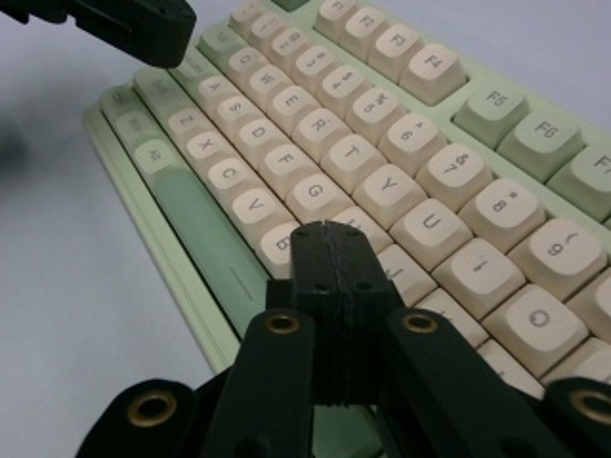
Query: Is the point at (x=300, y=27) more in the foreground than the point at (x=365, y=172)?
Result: no
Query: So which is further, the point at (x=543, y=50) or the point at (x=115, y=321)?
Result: point at (x=543, y=50)
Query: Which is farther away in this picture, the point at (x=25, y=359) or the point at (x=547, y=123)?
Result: point at (x=25, y=359)
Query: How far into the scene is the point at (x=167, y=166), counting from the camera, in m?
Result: 0.160
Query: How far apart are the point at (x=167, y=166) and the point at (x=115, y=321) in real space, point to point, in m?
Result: 0.063
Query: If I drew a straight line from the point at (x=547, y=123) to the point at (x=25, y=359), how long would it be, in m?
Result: 0.201
